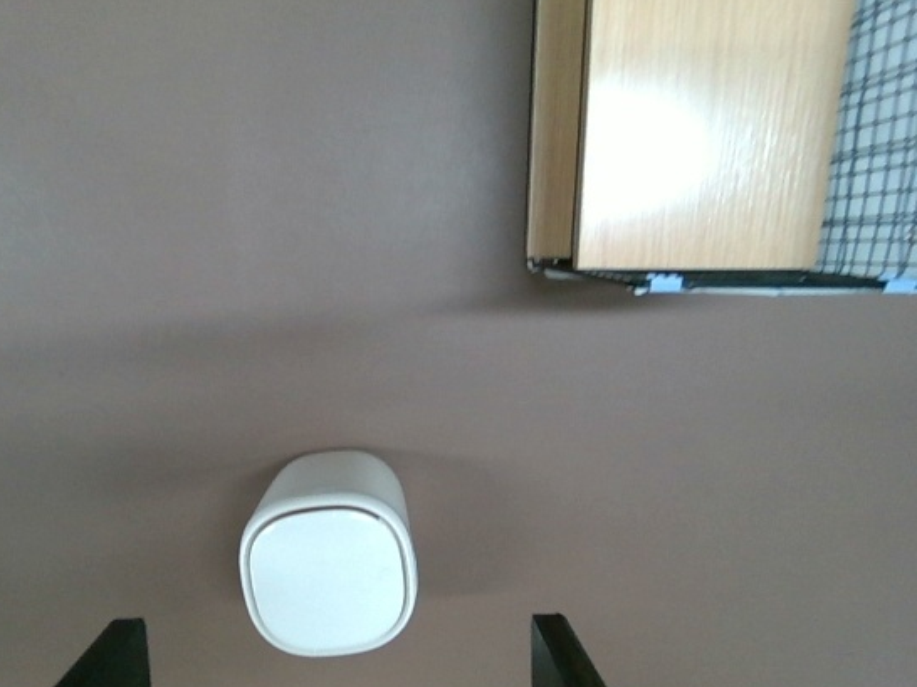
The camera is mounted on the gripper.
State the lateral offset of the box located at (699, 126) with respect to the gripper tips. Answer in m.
0.205 m right
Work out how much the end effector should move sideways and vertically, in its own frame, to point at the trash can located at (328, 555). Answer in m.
0.036 m left / 0.115 m down
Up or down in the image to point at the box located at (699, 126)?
up
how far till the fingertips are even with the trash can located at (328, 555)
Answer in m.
0.321 m
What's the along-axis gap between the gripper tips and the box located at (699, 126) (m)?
0.277 m
